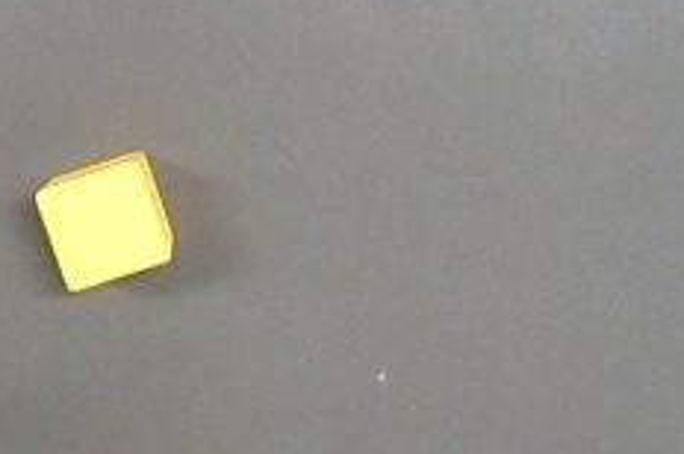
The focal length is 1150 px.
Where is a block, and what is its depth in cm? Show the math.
Location: (110, 222)
Edges: (48, 242), (166, 203)
Size in pixels = √((166 − 48)² + (242 − 203)²) = 124 px
Physical size ≈ 5.7 cm
Distance = focal length × physical size / size in pixels = 1150 × 5.7 / 124 = 52.9 cm
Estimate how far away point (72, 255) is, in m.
0.525
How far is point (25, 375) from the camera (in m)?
0.585
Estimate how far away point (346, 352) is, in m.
0.581
